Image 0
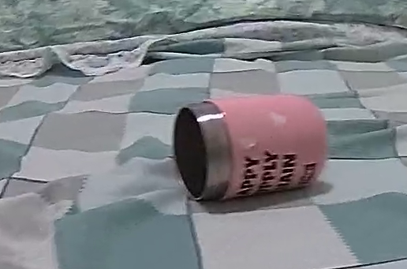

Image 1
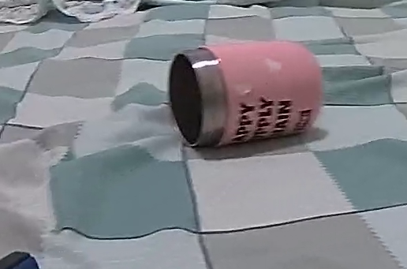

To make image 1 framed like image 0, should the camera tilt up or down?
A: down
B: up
B: up
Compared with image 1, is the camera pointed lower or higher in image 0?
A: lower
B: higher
B: higher
